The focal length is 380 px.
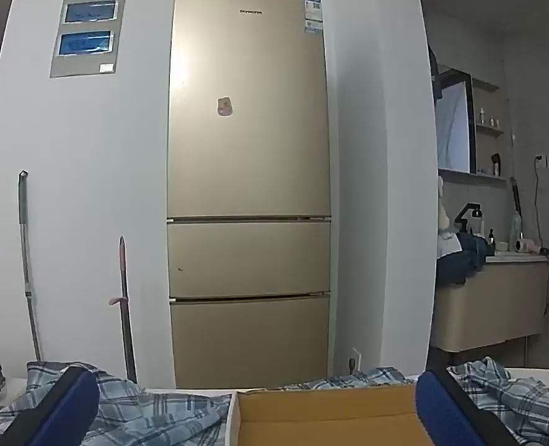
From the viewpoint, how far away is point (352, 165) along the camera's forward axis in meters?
1.683

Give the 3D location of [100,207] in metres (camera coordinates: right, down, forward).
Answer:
(-0.759, -0.078, 1.544)

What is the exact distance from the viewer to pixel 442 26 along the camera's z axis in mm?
1944

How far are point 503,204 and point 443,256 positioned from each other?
0.941m

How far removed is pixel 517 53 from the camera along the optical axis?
192.7 centimetres

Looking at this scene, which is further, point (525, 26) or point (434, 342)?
point (525, 26)

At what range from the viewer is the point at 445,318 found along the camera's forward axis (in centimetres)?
149.0

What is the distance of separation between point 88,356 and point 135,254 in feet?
1.765

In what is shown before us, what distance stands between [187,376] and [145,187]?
84.2cm

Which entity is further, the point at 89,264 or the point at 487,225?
the point at 487,225

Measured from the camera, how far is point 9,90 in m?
1.428

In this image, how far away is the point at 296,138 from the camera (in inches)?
47.90

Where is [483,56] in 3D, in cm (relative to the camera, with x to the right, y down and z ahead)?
(132.9, -109.3, 200.6)

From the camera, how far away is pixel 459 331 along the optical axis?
1.456 m

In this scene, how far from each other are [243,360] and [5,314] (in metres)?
1.190

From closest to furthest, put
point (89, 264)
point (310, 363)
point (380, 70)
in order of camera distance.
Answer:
1. point (310, 363)
2. point (380, 70)
3. point (89, 264)

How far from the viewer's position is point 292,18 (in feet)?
3.968

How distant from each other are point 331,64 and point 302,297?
122.7cm

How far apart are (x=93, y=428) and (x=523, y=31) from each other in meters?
2.772

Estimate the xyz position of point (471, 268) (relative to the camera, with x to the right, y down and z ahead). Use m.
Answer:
(0.807, 0.170, 1.406)

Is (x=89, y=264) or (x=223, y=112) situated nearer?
(x=223, y=112)

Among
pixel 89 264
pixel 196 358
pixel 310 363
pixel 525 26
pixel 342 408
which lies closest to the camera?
pixel 342 408

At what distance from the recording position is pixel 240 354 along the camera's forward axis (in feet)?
3.864
